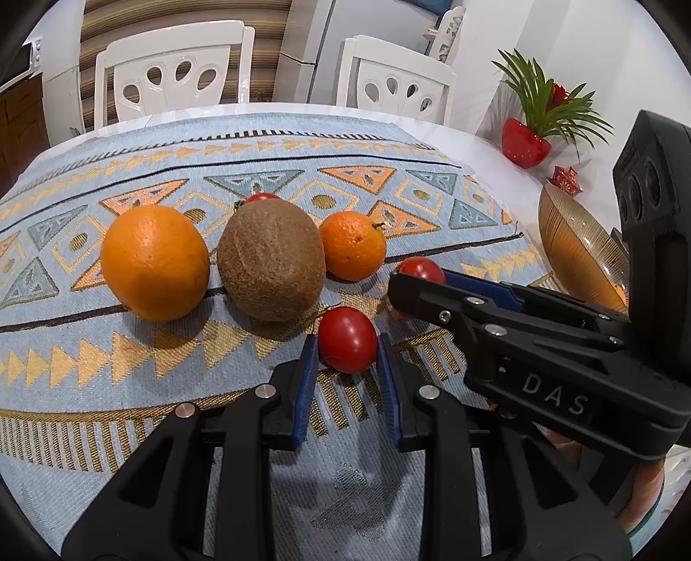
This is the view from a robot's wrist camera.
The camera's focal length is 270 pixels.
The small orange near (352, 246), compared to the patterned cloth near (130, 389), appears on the right side in the image.
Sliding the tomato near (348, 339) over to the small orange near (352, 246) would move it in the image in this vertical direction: up.
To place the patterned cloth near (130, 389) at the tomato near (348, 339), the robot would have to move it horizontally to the right in the image.
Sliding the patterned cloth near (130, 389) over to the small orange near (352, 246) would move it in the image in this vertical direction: up.
